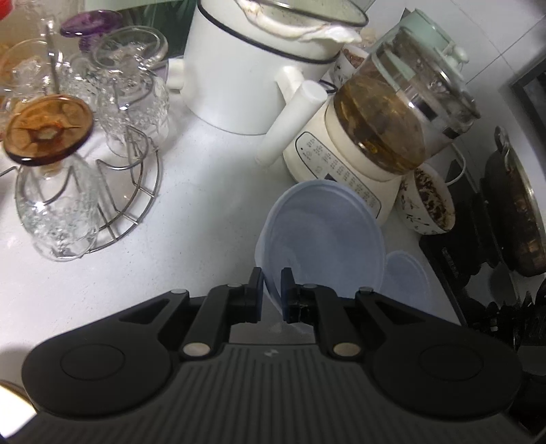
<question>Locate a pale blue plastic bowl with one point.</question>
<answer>[321, 239]</answer>
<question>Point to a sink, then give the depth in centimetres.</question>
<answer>Not in frame.</answer>
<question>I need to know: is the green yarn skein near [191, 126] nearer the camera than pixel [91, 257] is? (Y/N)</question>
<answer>Green yarn skein not found.</answer>
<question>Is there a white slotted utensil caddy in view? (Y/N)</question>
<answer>N.</answer>
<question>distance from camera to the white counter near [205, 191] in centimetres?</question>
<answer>26.4 cm.</answer>
